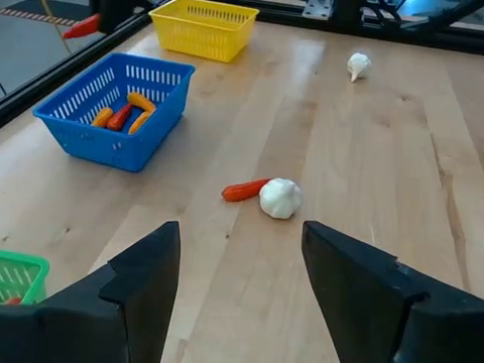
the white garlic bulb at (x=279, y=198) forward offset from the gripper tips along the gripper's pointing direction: 16.8 cm
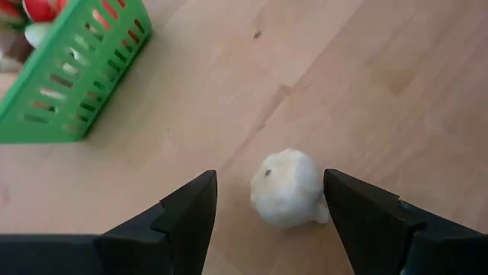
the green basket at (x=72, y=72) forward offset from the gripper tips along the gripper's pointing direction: 2.9 cm
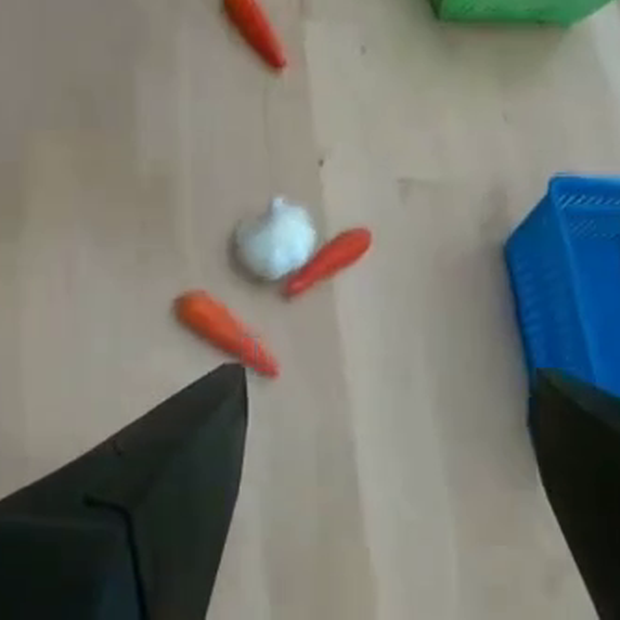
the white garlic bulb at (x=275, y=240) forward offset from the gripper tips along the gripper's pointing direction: 16.5 cm
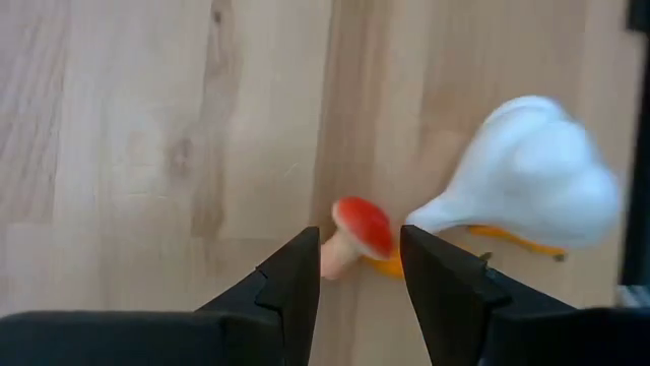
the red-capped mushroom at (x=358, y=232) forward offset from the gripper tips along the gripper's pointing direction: 1.2 cm
